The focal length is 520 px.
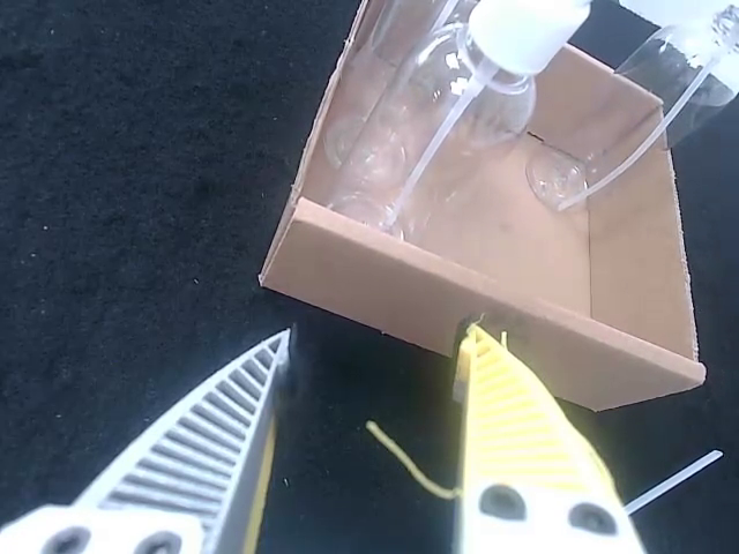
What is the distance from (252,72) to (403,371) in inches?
5.77

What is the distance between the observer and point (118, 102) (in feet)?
0.668

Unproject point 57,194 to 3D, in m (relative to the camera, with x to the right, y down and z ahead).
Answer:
(-0.102, -0.026, 0.179)

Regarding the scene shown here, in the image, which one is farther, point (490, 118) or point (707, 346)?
point (707, 346)

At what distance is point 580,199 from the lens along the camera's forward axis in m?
0.280

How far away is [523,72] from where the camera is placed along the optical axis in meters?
0.132

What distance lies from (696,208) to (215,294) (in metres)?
0.289

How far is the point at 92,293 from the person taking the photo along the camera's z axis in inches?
6.70

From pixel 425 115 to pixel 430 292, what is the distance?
0.181ft

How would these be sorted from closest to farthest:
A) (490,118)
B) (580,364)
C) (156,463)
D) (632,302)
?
(156,463), (490,118), (580,364), (632,302)

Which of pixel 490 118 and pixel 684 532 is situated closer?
pixel 490 118

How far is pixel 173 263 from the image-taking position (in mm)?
184

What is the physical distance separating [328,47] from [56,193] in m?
0.146

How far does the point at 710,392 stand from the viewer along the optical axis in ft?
0.827

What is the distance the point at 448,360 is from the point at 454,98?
105mm

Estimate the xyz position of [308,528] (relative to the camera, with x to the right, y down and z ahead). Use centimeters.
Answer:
(-1.5, 8.0, 16.4)

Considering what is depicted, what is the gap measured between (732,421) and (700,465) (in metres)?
0.036

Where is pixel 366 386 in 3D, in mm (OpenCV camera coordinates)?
(3, 42, 191)

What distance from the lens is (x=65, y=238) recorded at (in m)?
0.174

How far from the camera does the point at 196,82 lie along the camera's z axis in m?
0.221

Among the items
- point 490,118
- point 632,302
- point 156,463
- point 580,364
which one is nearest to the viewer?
point 156,463

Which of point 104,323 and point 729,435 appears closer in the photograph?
point 104,323

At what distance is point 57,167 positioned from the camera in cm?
18.3
